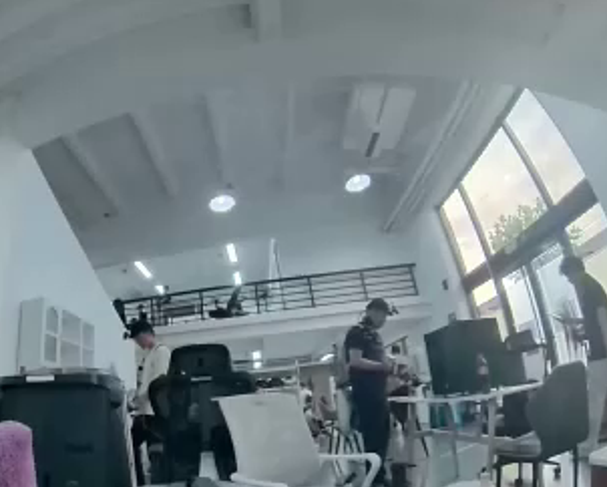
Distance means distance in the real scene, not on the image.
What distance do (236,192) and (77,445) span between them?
6314 mm

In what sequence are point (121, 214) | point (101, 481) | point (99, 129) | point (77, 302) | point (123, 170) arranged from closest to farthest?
point (101, 481)
point (77, 302)
point (99, 129)
point (123, 170)
point (121, 214)

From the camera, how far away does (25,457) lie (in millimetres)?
80

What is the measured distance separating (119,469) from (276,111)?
5.678 meters

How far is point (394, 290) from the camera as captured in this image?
6.808m

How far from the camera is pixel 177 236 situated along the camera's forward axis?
632.0 cm

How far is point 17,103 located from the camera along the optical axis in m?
1.223

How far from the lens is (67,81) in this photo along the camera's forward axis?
4.174 feet

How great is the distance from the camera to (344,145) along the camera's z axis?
6.054 metres

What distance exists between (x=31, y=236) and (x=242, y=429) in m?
2.756

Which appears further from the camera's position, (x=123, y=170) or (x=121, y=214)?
(x=121, y=214)

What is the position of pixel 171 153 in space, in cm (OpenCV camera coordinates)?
(-234.3, -180.4, 553.7)

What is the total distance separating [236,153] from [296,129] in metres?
1.203

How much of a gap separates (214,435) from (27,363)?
74.03 inches

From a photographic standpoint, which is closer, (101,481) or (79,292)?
(101,481)

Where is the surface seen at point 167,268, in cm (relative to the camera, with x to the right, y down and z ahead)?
(-298.5, 47.0, 642.4)

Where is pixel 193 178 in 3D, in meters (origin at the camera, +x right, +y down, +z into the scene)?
(-2.136, -1.417, 6.132)

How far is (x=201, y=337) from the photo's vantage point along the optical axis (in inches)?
224.57

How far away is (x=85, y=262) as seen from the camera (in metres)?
3.164

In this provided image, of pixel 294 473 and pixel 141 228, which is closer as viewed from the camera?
pixel 294 473

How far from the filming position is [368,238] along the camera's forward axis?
23.894ft

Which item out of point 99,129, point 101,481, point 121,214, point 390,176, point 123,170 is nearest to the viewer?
point 101,481

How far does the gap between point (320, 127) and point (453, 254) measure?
10.980ft
